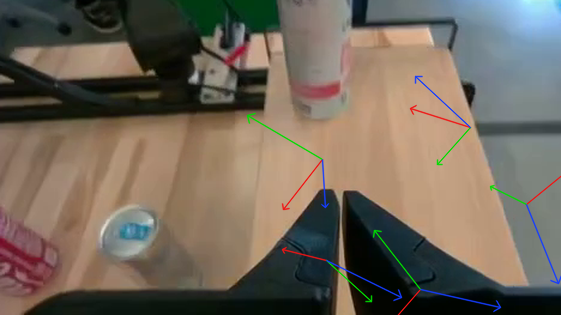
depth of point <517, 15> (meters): 1.97
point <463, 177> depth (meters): 0.31
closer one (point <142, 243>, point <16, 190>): point <142, 243>
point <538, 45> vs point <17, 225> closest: point <17, 225>
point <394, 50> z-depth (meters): 0.42
